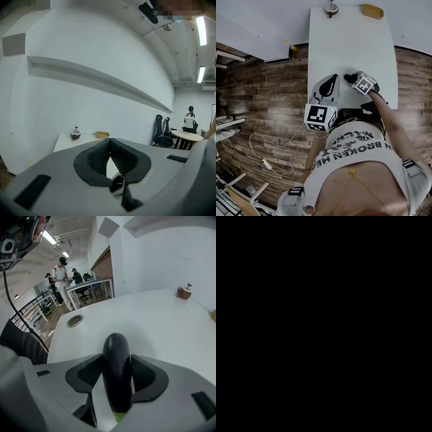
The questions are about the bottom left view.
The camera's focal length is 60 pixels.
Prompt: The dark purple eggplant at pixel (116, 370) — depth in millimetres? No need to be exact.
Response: 82 mm

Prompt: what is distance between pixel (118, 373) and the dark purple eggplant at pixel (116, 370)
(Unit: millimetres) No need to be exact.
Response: 4 mm

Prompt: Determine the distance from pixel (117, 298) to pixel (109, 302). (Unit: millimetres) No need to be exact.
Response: 60 mm

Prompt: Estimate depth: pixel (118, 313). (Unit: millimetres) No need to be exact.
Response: 220 mm

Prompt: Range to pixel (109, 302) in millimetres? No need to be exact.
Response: 289 mm

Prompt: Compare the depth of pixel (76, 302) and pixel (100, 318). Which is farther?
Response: pixel (76, 302)

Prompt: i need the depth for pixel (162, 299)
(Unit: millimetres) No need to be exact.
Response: 252 mm

